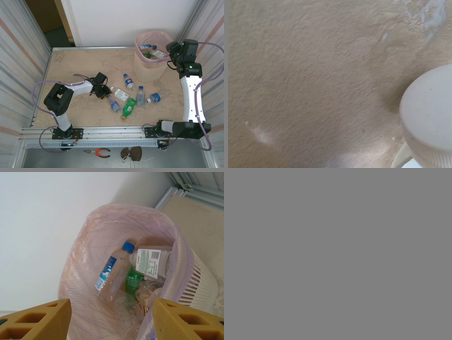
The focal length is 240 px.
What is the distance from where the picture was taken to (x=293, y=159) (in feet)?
0.281

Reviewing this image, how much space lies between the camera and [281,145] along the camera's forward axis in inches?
3.16

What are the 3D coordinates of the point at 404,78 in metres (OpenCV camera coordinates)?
(0.026, -0.002, 0.096)

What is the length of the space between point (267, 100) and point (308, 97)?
0.53 inches

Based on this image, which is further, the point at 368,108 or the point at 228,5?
the point at 368,108

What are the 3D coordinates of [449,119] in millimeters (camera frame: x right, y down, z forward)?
(34, 11, 75)

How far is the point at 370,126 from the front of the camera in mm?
98

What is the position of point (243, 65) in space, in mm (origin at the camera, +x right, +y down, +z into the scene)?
(-26, -5, 63)

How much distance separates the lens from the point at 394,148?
0.372 feet

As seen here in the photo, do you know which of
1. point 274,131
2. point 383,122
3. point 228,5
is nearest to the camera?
point 228,5

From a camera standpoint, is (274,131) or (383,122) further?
(383,122)

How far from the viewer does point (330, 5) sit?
69mm

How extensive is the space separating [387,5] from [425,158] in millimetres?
51

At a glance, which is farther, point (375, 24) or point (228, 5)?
point (375, 24)

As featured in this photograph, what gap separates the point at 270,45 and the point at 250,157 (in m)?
0.038

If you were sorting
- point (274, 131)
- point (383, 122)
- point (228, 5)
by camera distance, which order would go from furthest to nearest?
1. point (383, 122)
2. point (274, 131)
3. point (228, 5)

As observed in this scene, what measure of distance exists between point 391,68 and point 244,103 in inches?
2.12

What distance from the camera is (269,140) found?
0.253ft

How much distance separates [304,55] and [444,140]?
1.92 inches

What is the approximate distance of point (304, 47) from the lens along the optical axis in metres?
0.070

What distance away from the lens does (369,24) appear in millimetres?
78

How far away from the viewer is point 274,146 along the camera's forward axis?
79 millimetres

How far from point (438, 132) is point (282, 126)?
0.163ft
